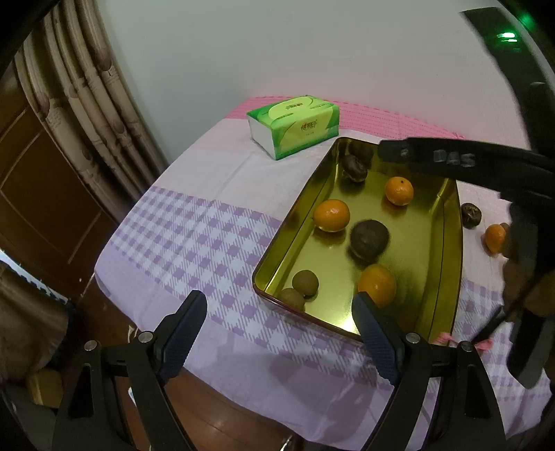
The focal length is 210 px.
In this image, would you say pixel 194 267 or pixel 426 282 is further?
pixel 194 267

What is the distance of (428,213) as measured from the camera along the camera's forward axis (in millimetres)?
232

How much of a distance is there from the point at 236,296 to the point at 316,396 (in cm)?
12.9

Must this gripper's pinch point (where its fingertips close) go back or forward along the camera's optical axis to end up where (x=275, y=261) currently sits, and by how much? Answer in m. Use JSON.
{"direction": "forward", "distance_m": 0.074}

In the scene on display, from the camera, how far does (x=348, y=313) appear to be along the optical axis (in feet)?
0.614

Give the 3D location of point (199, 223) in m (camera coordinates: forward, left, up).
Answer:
(0.276, 0.107, 0.016)

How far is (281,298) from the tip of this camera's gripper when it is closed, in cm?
5.8

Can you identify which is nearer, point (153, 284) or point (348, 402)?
point (348, 402)

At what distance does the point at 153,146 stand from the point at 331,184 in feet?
3.434

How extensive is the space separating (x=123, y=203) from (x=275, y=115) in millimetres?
983

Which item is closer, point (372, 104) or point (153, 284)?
point (153, 284)

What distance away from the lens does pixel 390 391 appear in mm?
134

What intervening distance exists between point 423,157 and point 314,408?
0.204 metres

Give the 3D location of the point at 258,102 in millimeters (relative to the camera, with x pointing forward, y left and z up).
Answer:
(499, 54, 358)

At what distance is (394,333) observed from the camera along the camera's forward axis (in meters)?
0.071

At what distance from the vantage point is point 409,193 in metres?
0.226

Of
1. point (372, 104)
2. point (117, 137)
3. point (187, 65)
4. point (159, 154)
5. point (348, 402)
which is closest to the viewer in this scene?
point (348, 402)

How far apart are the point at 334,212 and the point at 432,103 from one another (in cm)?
41.8

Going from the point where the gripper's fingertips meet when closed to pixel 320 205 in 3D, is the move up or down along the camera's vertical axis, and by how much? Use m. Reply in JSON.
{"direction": "up", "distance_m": 0.066}

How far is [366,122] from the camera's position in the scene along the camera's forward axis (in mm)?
377

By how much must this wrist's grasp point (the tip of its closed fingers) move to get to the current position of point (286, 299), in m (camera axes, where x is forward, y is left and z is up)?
(0.051, -0.008, -0.022)

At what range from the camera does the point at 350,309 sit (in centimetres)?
18.8

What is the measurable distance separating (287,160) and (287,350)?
0.270 meters

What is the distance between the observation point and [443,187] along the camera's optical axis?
227 millimetres

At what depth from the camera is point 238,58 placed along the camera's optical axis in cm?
43.5

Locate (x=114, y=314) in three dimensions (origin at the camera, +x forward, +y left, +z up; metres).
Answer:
(0.764, 0.805, -0.390)

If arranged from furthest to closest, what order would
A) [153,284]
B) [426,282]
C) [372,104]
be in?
[372,104], [153,284], [426,282]
